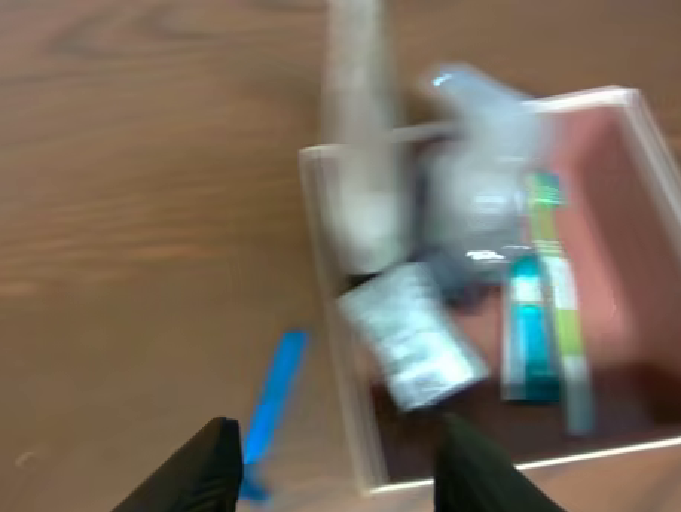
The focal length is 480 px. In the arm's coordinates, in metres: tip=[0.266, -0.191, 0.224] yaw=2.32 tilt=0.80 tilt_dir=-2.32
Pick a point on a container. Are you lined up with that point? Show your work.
Container: at (656, 283)
Where the gripper would land if lowered straight down: (350, 441)
Gap right in the picture ~ 0.182 m
Gap up in the picture ~ 0.087 m
Picture right, in the arm's axes = (cos(yaw), sin(yaw)) = (cos(2.32), sin(2.32)) = (-0.681, 0.732)
Picture up, in the arm's axes = (-sin(yaw), cos(yaw)) = (-0.732, -0.681)
Move = gap right * picture right + gap up * picture up = 0.182 * (-0.681, 0.732) + 0.087 * (-0.732, -0.681) = (-0.188, 0.074) m
New position = tip + move = (0.266, -0.191) + (-0.188, 0.074) = (0.078, -0.117) m
Length of the move = sqrt((-0.188)**2 + 0.074**2) = 0.202 m
Lined up (within 0.02 m)? 0.202 >= 0.02, so no
